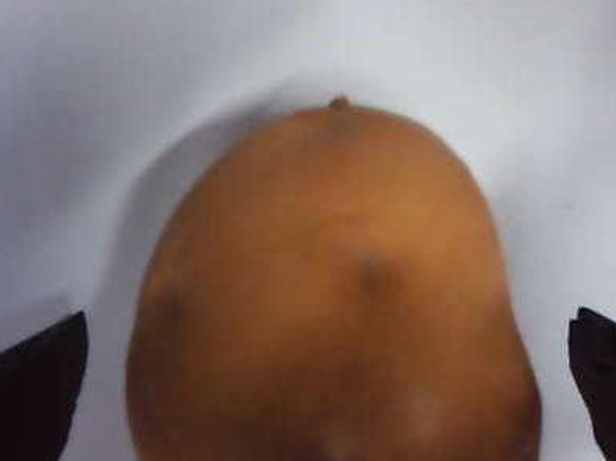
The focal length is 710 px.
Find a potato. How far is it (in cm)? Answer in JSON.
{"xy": [336, 348], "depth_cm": 10.0}
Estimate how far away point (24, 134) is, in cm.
16.0
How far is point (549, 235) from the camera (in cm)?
16.3
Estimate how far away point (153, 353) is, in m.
0.108
